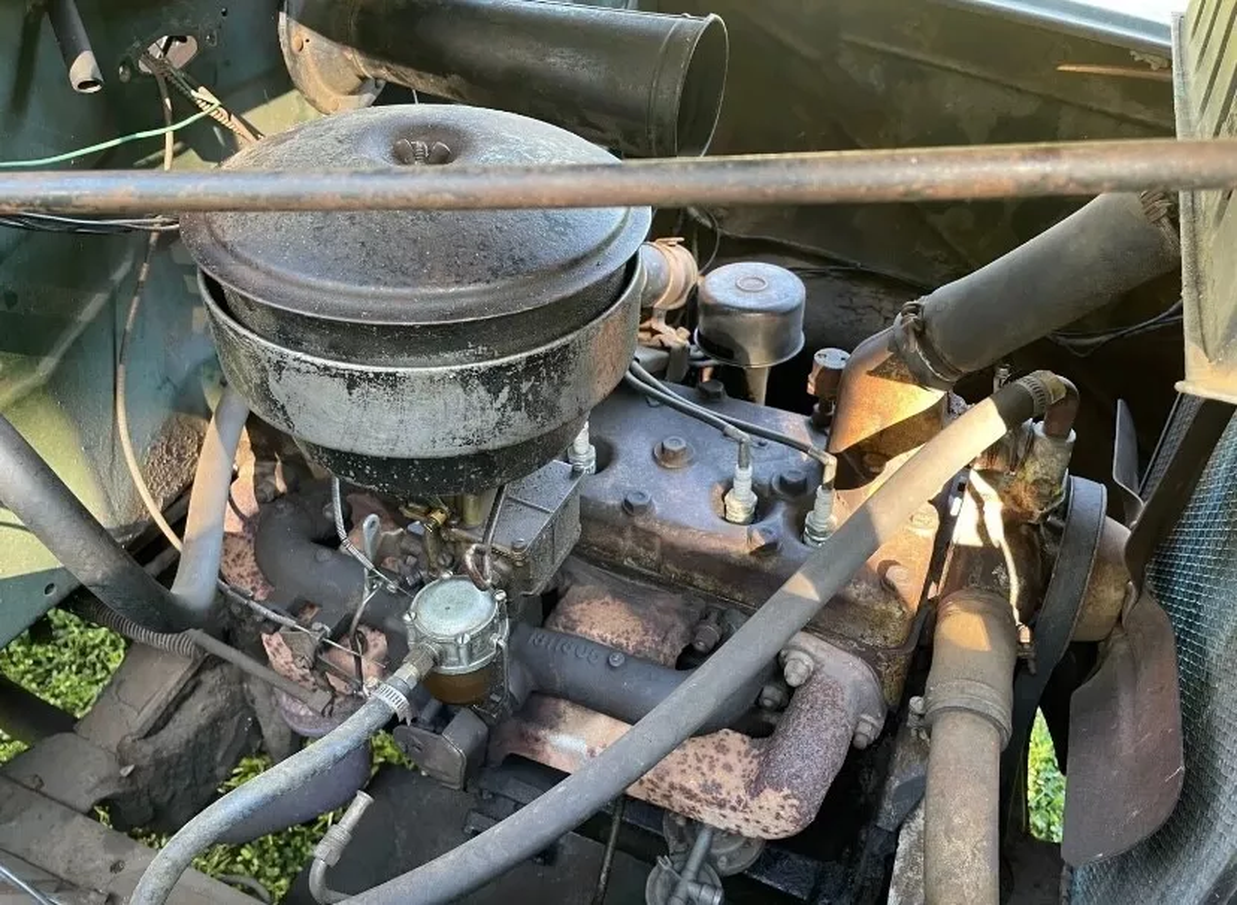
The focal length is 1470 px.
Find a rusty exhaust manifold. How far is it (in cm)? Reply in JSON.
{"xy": [723, 754], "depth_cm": 93.8}
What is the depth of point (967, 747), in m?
0.825
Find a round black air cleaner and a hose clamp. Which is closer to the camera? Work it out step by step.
Round black air cleaner: pixel (423, 306), depth ≈ 70.1 cm
Hose clamp: pixel (970, 704), depth ≈ 84.3 cm
Comparison: 70.1 < 84.3
Closer to the camera: round black air cleaner
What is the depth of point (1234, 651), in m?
0.773
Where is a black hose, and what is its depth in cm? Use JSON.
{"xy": [1042, 285], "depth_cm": 84.4}
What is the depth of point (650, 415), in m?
1.075
